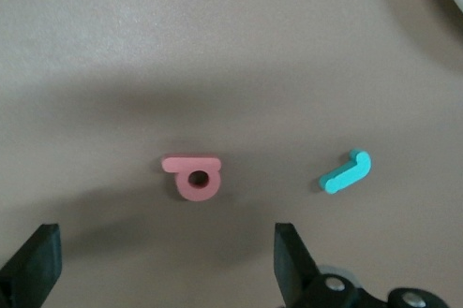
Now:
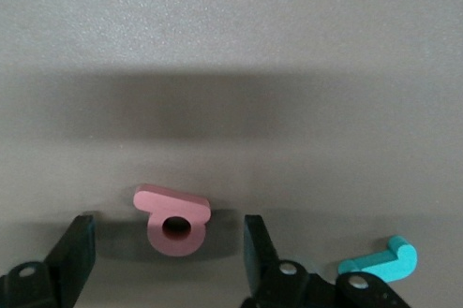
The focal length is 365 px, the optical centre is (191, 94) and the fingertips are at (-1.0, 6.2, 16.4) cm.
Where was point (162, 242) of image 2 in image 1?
[190, 191]
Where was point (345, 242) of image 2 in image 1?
[319, 162]
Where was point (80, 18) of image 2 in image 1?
[91, 40]
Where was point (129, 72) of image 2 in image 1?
[138, 73]
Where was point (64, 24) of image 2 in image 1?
[80, 48]
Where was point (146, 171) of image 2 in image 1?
[167, 143]
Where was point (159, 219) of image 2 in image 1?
[184, 175]
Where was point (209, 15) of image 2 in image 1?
[187, 18]
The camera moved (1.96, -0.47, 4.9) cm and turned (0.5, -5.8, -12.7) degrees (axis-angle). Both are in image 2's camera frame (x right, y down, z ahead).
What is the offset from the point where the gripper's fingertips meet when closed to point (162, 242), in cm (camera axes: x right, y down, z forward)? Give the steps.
Match in image 1: (190, 191)
Lens distortion: small
Corrected for the turn = (190, 191) rotated by (-0.5, 5.8, 12.7) degrees = (205, 196)
Shift in y = 196 - 242 = -46 px
Pixels from centre = 196 - 94 = 102 px
Depth = (focal length · move down - pixels from centre · move ahead) / shift = (365 · (-0.47) - 102 · 4.9) / (-46) = (-171.55 - 499.8) / (-46) = -671.35 / (-46) = 14.6 cm
Right of the camera = (x - centre x) · depth / focal length = (162 - 191) · 14.6 / 365 = -1.2 cm
Down from the camera = (y - centre y) · depth / focal length = (242 - 94) · 14.6 / 365 = 5.9 cm
Offset = (right, down, depth) - fingertips = (-1.2, 5.9, 14.6) - (-1.0, 6.2, 16.4) = (-0.2, -0.3, -1.8) cm
Between the fingers? yes
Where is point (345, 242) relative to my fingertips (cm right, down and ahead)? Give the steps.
Match in image 1: (319, 162)
Lens distortion: small
Corrected for the turn = (319, 162) rotated by (-0.5, 5.8, 12.7) degrees = (343, 200)
Shift in y = 200 - 242 = -42 px
Pixels from centre = 200 - 94 = 106 px
Depth = (focal length · move down - pixels from centre · move ahead) / shift = (365 · (-0.47) - 106 · 4.9) / (-42) = (-171.55 - 519.4) / (-42) = -690.95 / (-42) = 16.5 cm
Right of the camera = (x - centre x) · depth / focal length = (345 - 191) · 16.5 / 365 = 7.0 cm
Down from the camera = (y - centre y) · depth / focal length = (242 - 94) · 16.5 / 365 = 6.7 cm
Offset = (right, down, depth) - fingertips = (7.0, 6.7, 16.5) - (-1.0, 6.2, 16.4) = (8.0, 0.5, 0.1) cm
Between the fingers? no
